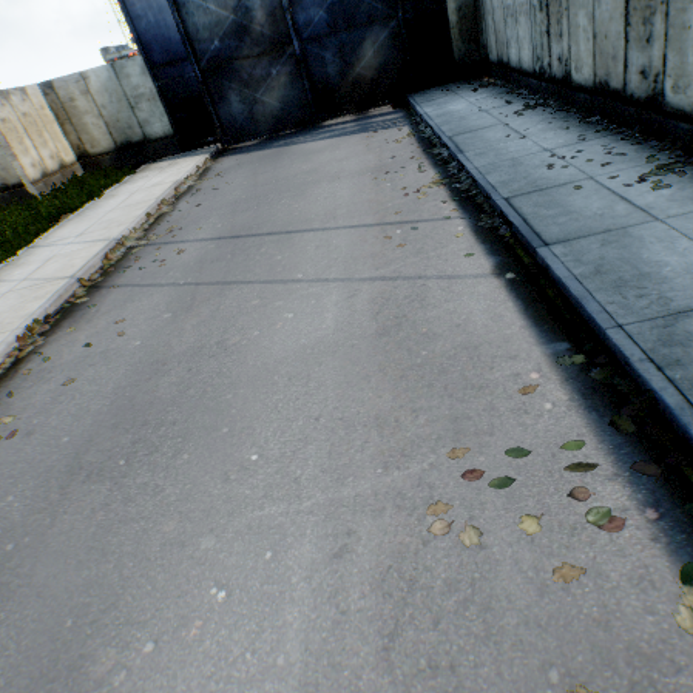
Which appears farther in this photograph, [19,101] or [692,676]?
[19,101]

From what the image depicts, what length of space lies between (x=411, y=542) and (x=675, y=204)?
17.5 ft

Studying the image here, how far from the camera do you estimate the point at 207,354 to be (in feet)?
20.4

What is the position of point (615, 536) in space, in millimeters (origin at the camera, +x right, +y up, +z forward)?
(1656, -1150, 3069)

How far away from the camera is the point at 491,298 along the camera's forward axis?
18.2ft

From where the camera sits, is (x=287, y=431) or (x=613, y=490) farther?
(x=287, y=431)

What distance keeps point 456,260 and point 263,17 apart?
1546 cm

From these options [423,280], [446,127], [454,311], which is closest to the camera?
[454,311]

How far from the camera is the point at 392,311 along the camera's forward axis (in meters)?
5.89

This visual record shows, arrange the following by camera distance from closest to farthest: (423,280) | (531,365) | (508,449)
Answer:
(508,449), (531,365), (423,280)

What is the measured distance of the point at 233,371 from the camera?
5.74 meters

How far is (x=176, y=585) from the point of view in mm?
3684

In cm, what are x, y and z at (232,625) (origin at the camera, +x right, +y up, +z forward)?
(-70, -173, 333)

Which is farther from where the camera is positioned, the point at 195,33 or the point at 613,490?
the point at 195,33

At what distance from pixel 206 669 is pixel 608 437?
3.06 meters

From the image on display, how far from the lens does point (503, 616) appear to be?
2.90 m

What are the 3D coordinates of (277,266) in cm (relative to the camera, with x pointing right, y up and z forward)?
(-110, 132, 793)

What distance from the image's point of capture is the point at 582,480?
342 cm

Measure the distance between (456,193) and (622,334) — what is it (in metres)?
5.16

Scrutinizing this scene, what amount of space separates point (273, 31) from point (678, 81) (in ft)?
48.7

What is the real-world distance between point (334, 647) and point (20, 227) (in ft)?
47.6

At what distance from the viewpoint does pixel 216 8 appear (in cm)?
1668

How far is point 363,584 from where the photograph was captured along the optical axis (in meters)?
3.30
